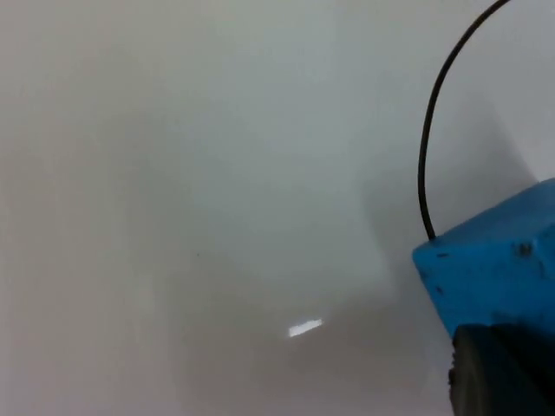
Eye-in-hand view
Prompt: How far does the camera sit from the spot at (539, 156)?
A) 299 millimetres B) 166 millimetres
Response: B)

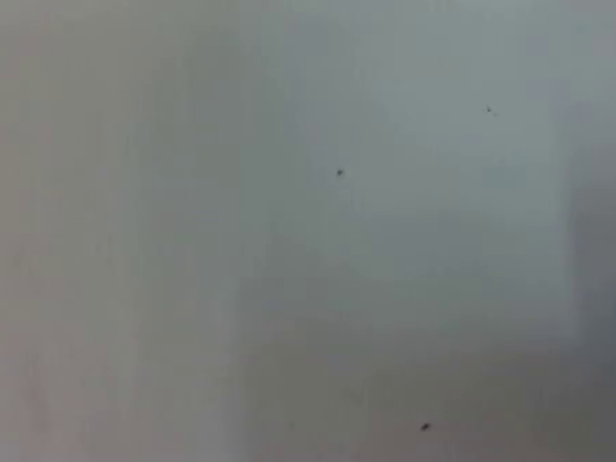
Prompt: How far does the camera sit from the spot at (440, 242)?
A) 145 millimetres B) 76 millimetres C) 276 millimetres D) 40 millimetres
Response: A)

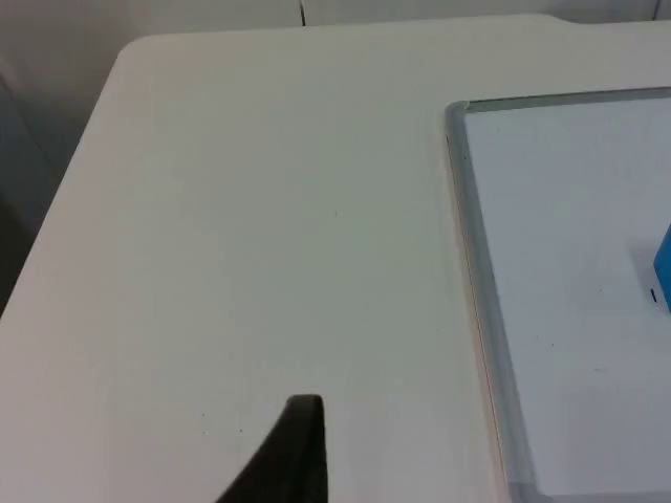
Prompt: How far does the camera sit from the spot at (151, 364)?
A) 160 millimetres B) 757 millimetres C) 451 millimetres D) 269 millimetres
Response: C)

